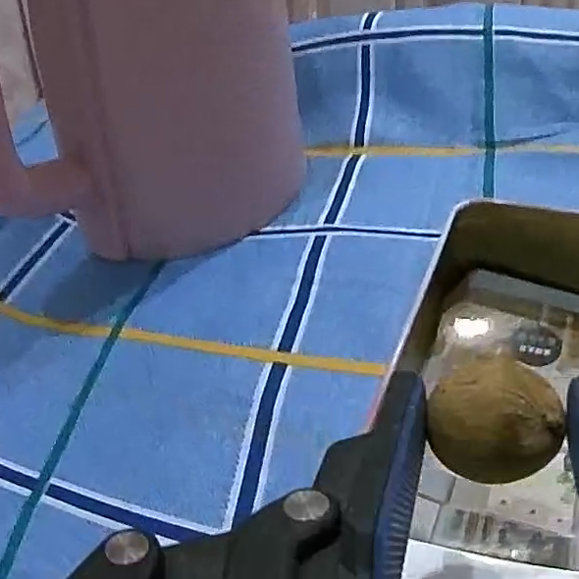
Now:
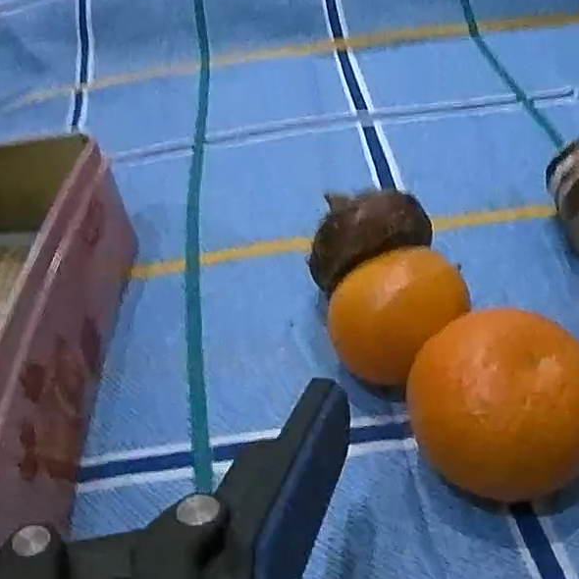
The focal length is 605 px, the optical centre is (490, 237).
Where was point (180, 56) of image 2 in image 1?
out of view
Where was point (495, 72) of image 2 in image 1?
out of view
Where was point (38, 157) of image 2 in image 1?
out of view
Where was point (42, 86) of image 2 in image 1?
[574, 137]
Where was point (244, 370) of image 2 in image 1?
out of view
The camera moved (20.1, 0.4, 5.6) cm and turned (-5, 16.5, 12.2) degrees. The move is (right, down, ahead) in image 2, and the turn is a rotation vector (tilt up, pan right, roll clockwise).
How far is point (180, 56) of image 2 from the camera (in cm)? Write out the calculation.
In image 1: out of view, so can't triangulate
Depth ~ 30.4 cm
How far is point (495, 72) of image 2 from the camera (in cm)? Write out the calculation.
In image 1: out of view, so can't triangulate
Depth ~ 31.3 cm
